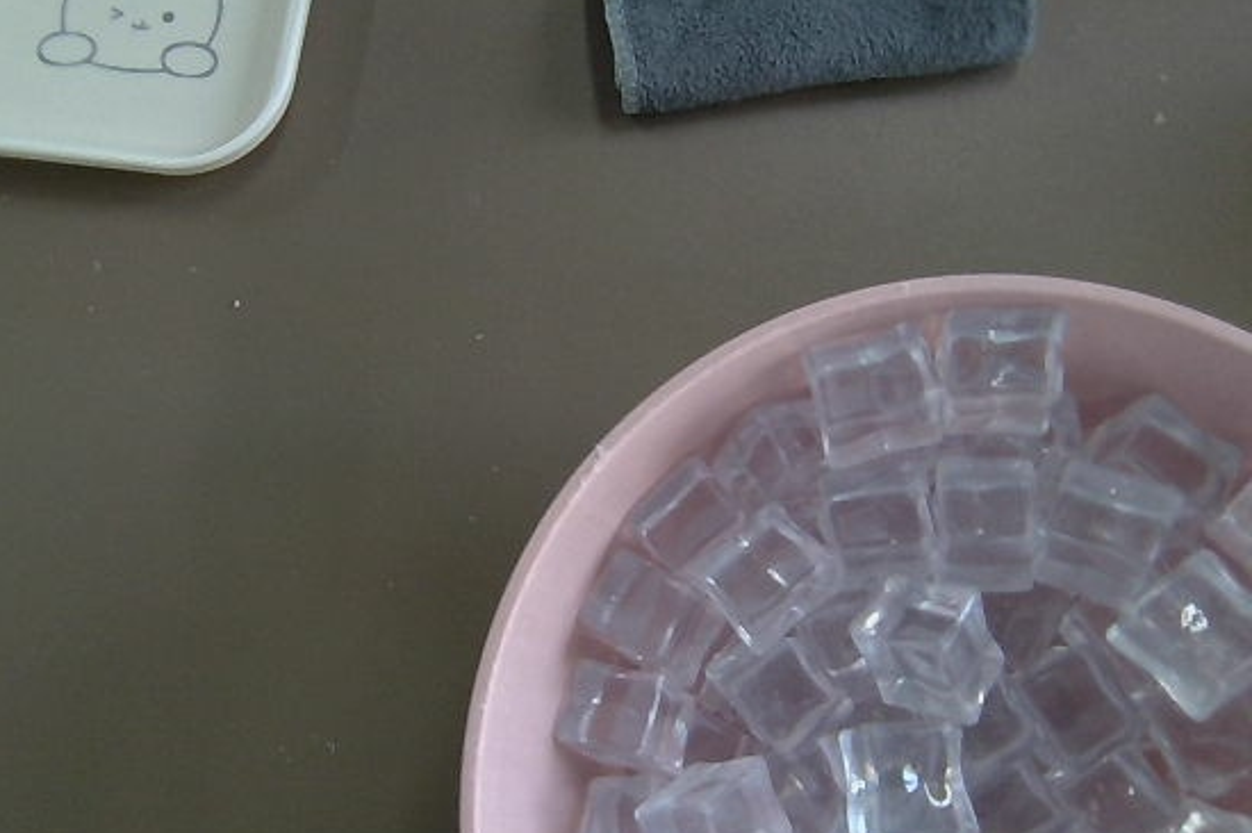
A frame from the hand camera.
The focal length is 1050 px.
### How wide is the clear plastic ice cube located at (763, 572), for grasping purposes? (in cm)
2.5

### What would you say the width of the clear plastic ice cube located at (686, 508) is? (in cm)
2.2

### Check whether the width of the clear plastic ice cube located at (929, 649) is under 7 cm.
Yes.

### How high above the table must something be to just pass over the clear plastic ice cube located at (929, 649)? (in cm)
6.6

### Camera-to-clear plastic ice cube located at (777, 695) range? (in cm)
23.3

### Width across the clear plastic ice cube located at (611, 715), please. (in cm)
2.8

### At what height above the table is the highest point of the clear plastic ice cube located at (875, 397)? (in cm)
8.7

